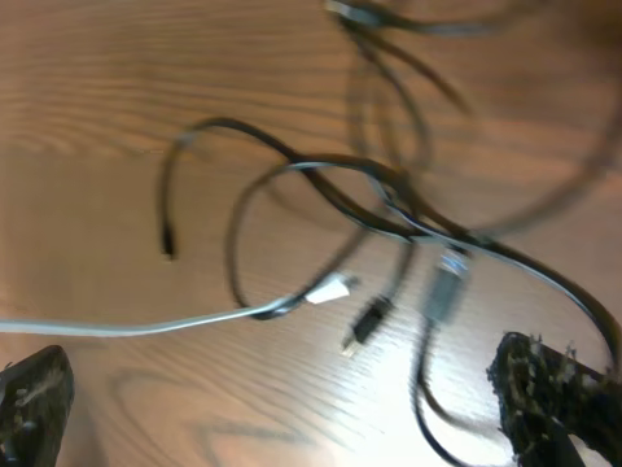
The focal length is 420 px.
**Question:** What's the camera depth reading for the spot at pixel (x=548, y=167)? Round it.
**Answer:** 22 cm

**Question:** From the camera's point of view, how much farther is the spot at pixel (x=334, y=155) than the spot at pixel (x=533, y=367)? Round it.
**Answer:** 18 cm

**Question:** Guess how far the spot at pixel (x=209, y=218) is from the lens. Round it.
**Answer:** 32 cm

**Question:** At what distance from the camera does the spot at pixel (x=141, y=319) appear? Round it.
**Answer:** 36 cm

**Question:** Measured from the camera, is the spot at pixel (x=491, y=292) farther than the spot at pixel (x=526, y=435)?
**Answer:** Yes

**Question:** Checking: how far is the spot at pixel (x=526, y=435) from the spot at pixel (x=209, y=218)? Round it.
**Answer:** 26 cm

